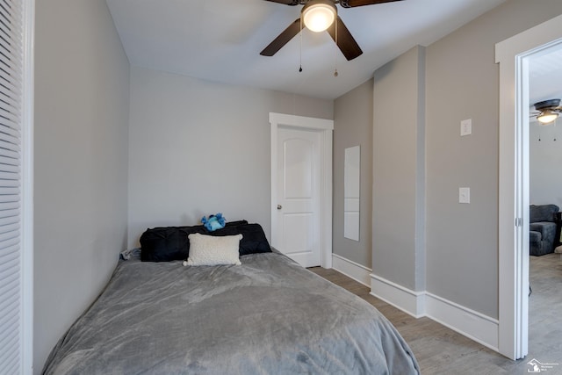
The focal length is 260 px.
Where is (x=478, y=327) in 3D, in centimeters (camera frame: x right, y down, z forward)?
(151, 107, 198)

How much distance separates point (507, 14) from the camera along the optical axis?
1827 mm

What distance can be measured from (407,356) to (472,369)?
811 millimetres

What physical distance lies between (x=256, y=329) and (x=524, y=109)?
2.21 metres

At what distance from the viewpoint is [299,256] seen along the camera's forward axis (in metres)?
3.72

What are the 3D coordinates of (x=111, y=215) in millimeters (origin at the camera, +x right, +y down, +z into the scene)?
(-1321, 220, 2027)

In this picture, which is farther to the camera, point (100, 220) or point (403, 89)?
point (403, 89)

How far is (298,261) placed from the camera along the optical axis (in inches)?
147

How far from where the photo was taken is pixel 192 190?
9.87 feet

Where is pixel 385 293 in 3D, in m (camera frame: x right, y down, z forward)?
(1.09, 1.11, 2.70)

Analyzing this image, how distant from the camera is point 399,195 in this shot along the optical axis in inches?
100

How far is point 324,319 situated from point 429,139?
6.34 feet

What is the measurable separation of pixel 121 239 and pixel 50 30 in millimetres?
1869

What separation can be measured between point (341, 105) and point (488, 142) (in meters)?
2.03

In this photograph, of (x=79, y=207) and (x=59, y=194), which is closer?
(x=59, y=194)

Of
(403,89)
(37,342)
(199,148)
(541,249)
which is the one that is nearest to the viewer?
(37,342)

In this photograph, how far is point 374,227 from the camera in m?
2.89

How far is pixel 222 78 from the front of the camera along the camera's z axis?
10.0ft

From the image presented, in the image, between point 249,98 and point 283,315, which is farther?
point 249,98

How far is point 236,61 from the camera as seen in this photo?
104 inches

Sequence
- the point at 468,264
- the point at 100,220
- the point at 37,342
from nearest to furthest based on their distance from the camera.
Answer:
the point at 37,342, the point at 100,220, the point at 468,264

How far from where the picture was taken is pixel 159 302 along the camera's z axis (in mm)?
1454

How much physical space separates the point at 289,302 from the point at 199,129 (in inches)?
91.2
